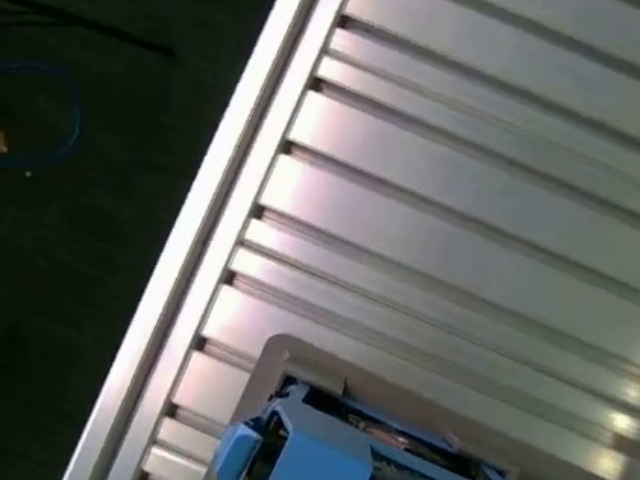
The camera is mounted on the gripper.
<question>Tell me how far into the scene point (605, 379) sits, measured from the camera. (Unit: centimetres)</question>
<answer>That's 31.5cm.</answer>
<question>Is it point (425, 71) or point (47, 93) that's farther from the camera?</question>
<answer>Point (47, 93) is farther.</answer>
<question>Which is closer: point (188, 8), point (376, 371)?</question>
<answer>That's point (376, 371).</answer>
